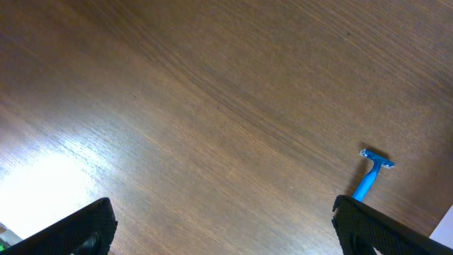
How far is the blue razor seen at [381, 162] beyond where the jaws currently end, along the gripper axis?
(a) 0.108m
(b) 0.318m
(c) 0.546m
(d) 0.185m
d
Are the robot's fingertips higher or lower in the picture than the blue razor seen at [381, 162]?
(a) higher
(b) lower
b
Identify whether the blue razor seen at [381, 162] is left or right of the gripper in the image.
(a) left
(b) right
b
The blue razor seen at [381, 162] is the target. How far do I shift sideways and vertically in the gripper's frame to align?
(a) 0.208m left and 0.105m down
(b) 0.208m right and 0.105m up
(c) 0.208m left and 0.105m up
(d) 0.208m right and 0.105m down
d
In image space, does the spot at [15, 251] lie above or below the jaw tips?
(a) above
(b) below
b
